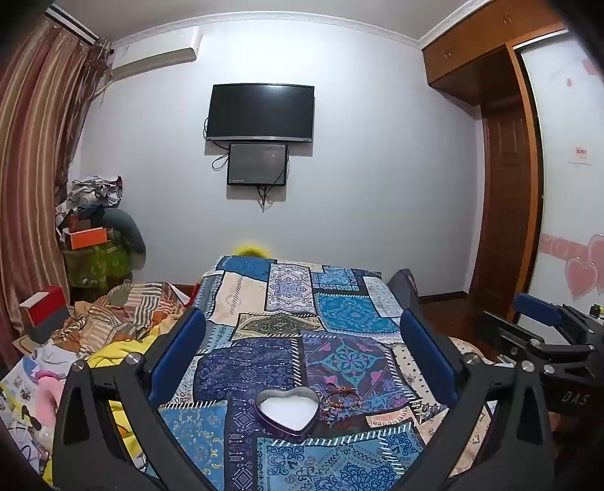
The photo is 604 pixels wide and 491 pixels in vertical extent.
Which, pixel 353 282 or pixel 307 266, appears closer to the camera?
pixel 353 282

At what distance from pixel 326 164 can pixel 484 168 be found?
1.685m

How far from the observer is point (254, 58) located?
1.341 meters

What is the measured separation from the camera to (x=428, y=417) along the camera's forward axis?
264 mm

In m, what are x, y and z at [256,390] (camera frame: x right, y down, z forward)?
(-0.081, 0.256, 0.341)

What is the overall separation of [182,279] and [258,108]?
1.394 m

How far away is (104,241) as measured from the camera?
112.0 centimetres

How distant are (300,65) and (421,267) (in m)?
1.975

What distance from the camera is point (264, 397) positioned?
1.013 feet

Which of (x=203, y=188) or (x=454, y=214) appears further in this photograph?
(x=454, y=214)

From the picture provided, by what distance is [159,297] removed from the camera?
94.7 centimetres

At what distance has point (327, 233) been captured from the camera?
1700mm

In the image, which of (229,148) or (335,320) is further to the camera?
(229,148)

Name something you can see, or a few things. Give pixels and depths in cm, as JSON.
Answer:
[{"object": "heart-shaped purple tin", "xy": [287, 416], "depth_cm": 27.2}, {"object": "patchwork cloth", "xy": [351, 310], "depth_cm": 79.1}]

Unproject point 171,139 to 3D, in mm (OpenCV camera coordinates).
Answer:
(-982, -774, 1402)

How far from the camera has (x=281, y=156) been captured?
1468 millimetres

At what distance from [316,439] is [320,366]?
17.3 cm

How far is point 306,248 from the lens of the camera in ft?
5.589
